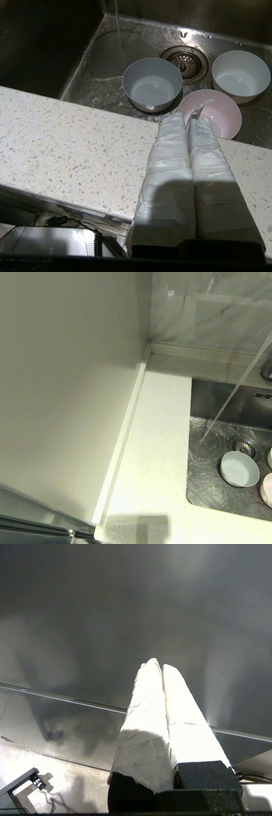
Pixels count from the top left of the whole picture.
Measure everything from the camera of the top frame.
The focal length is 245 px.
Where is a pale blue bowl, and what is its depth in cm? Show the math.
Position in the image: (152, 84)
Edges: (128, 66), (173, 100)
Size in the image = √((173 − 128)² + (100 − 66)²) = 56 px
Actual size ≈ 11.6 cm
Distance = focal length × actual size ÷ size in the image = 245 × 11.6 ÷ 56 = 50.8 cm
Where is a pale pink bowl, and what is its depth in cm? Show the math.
Position in the image: (217, 112)
Edges: (182, 100), (241, 123)
Size in the image = √((241 − 182)² + (123 − 100)²) = 63 px
Actual size ≈ 12.1 cm
Distance = focal length × actual size ÷ size in the image = 245 × 12.1 ÷ 63 = 47.1 cm
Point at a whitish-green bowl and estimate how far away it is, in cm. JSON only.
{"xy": [241, 76], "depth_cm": 53.7}
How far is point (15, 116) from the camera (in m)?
0.24
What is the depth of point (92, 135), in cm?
23.5
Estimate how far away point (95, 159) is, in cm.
22.4
